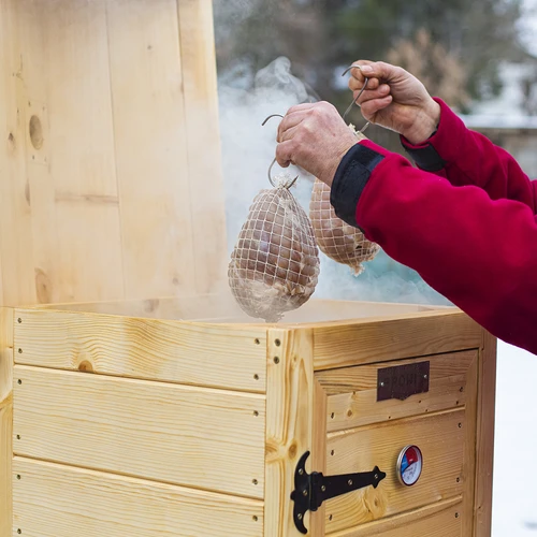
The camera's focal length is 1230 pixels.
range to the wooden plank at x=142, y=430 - 1.74 m.
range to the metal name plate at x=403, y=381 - 1.79 m.
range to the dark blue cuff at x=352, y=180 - 1.62 m.
